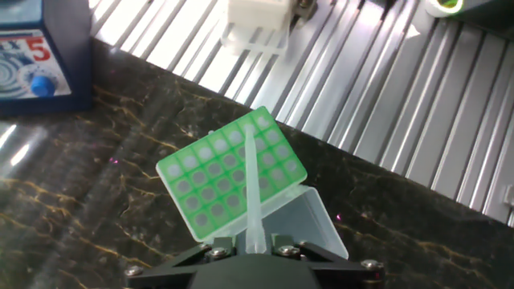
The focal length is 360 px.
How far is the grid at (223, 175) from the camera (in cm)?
34.6
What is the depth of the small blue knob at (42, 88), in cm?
39.6
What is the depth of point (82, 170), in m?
0.462
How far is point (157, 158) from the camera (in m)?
0.476
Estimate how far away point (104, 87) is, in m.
0.494
